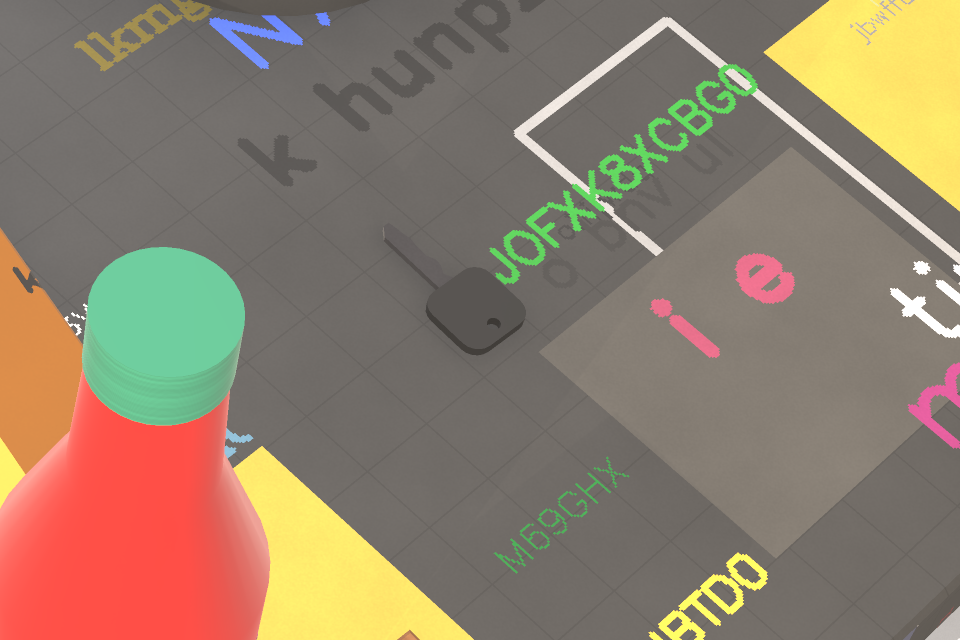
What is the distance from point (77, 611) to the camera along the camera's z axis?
0.670 meters

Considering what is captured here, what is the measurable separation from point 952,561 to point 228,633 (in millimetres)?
279

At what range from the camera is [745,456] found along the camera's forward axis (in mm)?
904

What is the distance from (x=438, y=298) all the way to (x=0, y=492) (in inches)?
6.64

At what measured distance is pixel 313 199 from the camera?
930mm

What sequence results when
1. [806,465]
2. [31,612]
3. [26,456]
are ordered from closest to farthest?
[31,612] → [26,456] → [806,465]

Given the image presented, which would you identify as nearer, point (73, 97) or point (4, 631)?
point (4, 631)

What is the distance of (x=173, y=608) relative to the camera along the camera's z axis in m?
0.670

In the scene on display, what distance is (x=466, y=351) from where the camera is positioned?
0.908 metres

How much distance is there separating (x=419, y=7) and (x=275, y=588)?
0.679 ft

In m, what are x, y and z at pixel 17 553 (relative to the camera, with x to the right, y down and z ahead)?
(-0.096, 0.048, 0.677)

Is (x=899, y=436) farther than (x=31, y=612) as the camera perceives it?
Yes

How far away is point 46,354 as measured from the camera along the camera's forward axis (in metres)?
0.815

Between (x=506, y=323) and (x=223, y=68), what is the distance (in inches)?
4.63

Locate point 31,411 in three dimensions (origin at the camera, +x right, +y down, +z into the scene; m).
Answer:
(-0.111, 0.023, 0.805)

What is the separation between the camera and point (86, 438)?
2.104 feet

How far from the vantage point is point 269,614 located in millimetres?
852
